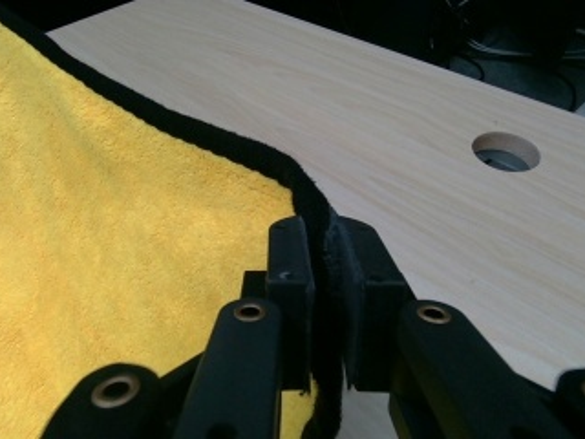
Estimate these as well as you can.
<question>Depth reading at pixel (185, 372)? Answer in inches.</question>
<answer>2.6</answer>
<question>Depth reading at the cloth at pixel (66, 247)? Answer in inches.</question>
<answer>8.9</answer>
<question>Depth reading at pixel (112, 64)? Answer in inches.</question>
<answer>17.4</answer>
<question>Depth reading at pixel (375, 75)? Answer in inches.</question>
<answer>15.9</answer>
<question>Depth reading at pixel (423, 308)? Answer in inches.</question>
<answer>2.9</answer>
